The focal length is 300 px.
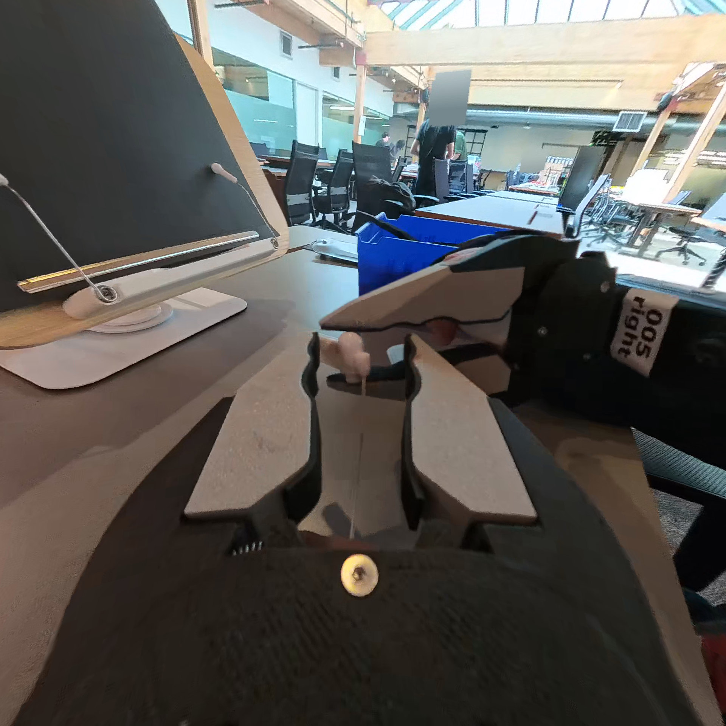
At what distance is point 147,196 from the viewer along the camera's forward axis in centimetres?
25.0

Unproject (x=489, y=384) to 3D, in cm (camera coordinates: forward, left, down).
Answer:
(16.9, -7.0, 1.2)

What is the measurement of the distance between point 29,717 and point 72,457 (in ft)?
0.718

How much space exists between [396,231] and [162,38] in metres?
0.317

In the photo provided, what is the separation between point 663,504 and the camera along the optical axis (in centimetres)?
108.1

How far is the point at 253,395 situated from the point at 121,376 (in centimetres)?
25.4

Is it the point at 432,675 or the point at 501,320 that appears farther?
the point at 501,320

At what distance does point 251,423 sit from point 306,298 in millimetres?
398

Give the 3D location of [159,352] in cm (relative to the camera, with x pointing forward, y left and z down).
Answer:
(30.8, 20.6, -1.0)

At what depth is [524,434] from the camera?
0.265ft

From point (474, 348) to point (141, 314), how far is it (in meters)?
0.361

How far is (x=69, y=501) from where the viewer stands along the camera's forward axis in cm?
17.7

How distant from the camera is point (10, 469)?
0.622ft

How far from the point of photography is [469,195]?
353.8 centimetres

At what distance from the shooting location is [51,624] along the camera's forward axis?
5.23 inches

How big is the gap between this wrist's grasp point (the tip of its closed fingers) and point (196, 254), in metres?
0.208

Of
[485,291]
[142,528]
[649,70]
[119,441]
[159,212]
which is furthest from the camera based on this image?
[649,70]

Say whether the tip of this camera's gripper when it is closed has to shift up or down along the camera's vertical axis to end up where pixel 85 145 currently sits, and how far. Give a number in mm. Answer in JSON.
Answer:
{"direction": "up", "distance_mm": 142}

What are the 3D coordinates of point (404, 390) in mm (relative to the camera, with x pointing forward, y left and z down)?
(290, -39, 26)

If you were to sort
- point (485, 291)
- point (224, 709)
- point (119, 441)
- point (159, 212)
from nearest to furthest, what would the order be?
point (224, 709) → point (485, 291) → point (119, 441) → point (159, 212)

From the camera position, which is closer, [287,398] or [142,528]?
[142,528]

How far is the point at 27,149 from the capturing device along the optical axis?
191 millimetres

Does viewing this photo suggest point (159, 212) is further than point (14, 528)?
Yes

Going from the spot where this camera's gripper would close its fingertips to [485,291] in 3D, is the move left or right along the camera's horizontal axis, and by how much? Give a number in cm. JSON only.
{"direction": "right", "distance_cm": 6.0}

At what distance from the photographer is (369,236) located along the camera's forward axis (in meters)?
0.459

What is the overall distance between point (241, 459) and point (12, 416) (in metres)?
0.275

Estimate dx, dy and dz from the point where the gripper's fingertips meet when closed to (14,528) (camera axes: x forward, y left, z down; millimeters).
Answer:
(10, 186, 103)
